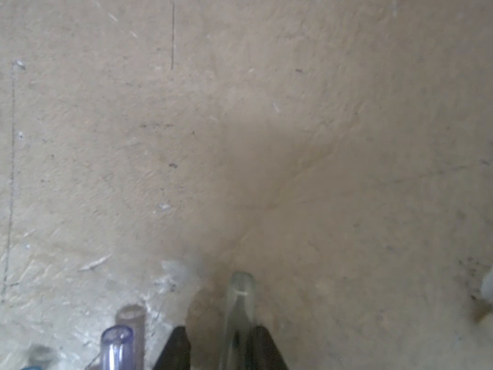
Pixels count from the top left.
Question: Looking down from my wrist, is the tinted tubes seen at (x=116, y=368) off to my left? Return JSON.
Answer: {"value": true}

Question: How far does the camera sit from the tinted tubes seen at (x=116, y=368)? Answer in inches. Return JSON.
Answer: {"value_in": 3.9}

